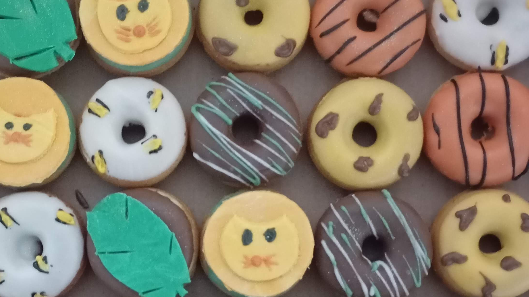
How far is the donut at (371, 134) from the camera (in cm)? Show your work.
Endpoints: (306, 133), (423, 133)
True span ≈ 5.5 cm
Apparent span = 423 - 306 = 117 px
Focal length ≈ 790 px
Depth = focal length * true span / apparent span = 790 * 5.5 / 117 = 37.1 cm
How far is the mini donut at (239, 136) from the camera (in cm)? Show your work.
Endpoints: (247, 72), (247, 186)
True span ≈ 5.9 cm
Apparent span = 186 - 72 = 114 px
Depth = focal length * true span / apparent span = 790 * 5.9 / 114 = 40.9 cm
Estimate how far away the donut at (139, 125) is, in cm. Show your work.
Endpoints: (132, 76), (132, 187)
True span ≈ 5.5 cm
Apparent span = 187 - 76 = 111 px
Depth = focal length * true span / apparent span = 790 * 5.5 / 111 = 39.1 cm
